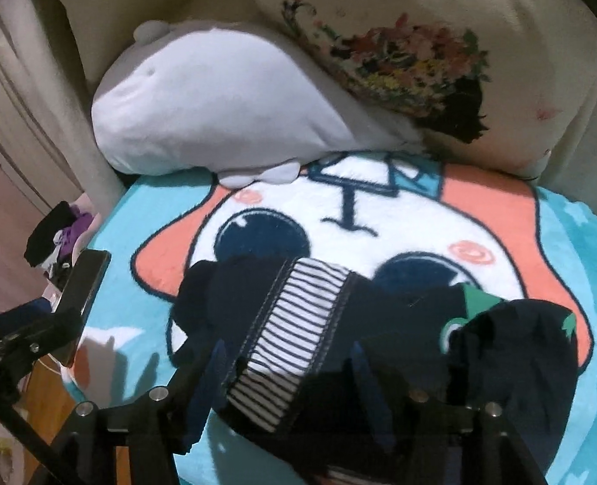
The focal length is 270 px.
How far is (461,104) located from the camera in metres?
0.189

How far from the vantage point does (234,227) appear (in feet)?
0.896

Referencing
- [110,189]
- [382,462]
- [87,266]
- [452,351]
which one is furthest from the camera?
[110,189]

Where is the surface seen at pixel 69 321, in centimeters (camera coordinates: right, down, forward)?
(-12.5, 3.9, 10.1)

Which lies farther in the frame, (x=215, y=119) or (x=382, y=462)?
(x=215, y=119)

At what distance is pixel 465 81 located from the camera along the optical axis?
0.539 feet

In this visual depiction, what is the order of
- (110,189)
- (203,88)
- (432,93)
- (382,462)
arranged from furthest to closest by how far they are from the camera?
1. (110,189)
2. (203,88)
3. (432,93)
4. (382,462)

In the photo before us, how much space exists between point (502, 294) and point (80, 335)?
445 millimetres

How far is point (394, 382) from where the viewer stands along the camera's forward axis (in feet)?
0.261

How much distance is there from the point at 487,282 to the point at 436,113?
6.47 inches

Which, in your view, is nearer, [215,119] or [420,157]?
[215,119]

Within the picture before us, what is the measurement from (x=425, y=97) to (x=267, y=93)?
0.149 meters

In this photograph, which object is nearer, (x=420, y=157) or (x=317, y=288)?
(x=317, y=288)

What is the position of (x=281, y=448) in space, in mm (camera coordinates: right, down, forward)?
(-9, 125, 128)

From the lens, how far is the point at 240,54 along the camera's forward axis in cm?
21.2

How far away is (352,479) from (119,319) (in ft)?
0.849

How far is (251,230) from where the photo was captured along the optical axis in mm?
266

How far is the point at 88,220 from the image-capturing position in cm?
75.5

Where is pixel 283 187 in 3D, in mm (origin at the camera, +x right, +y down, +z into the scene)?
(-16, -62, 296)

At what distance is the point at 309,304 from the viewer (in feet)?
0.583

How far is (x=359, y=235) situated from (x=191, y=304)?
15.6cm

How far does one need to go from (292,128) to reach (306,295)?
173mm

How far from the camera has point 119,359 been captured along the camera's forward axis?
0.201 m
